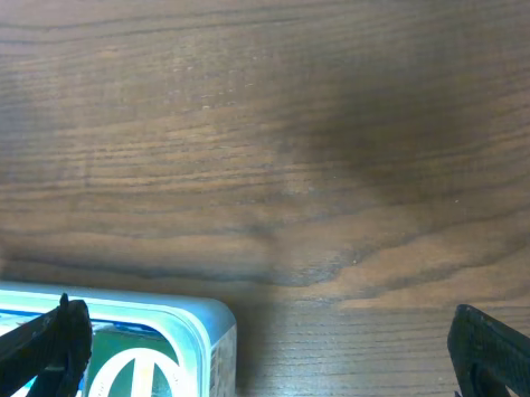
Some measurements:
* **delta to the container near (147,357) (gripper frame):** left: 5.9 cm; down: 7.0 cm; forward: 5.4 cm
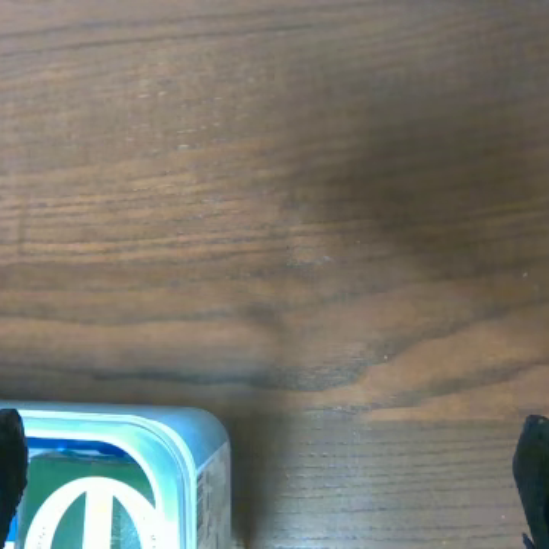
* **delta to the container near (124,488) (gripper frame):** left: 5.1 cm; down: 6.9 cm; forward: 5.3 cm
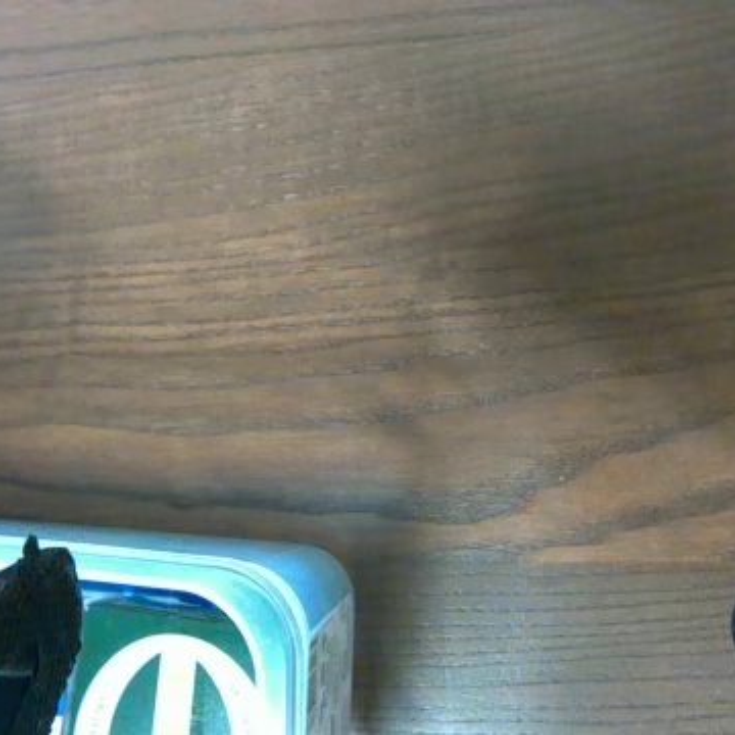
* **delta to the container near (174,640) (gripper frame):** left: 6.2 cm; down: 6.8 cm; forward: 5.7 cm
